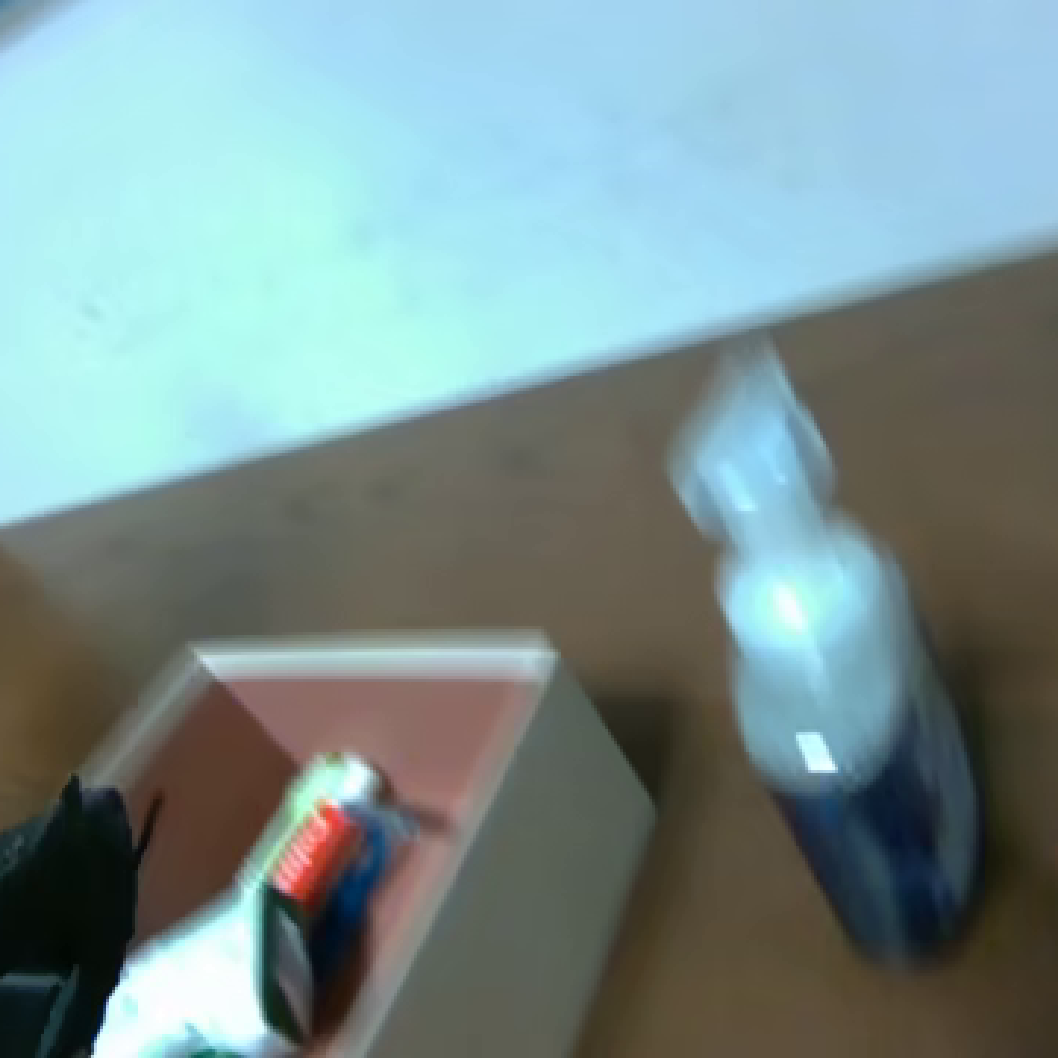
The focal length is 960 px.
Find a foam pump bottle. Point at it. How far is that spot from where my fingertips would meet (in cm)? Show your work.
Where the fingertips would meet: pixel (597, 875), depth ≈ 9.5 cm
Foam pump bottle: pixel (839, 700), depth ≈ 23.0 cm
Forward = object depth - fingertip depth = 23.0 - 9.5 = 13.5 cm
Right of the fingertips ≈ 5.8 cm
Down from the fingertips ≈ 0.8 cm
Straight-line distance = sqrt(forward^2 + right^2 + down^2) = sqrt(13.5^2 + 5.8^2 + 0.8^2) = 14.7 cm
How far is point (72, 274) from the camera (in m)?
0.773
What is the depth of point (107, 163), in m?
0.695
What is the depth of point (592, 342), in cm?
68.9
